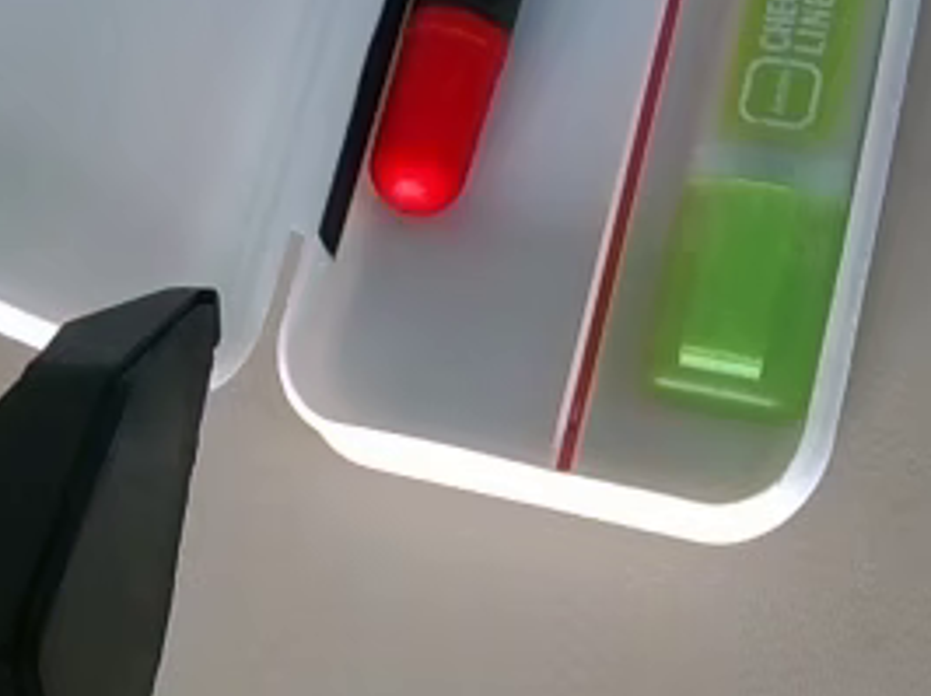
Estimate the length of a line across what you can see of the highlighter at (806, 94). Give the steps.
Physical size ≈ 2.3 cm
Endpoints: (722, 76), (866, 107)
Size in the image = √((866 − 722)² + (107 − 76)²) = 147 px
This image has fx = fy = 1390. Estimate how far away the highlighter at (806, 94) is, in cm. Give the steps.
Depth = focal length × physical size ÷ size in the image = 1390 × 2.3 ÷ 147 = 21.7 cm
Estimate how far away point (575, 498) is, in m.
0.215
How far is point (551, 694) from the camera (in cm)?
21.2
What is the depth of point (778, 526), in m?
0.213
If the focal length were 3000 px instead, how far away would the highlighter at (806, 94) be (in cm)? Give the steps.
Depth = focal length × physical size ÷ size in the image = 3000 × 2.3 ÷ 147 = 46.9 cm
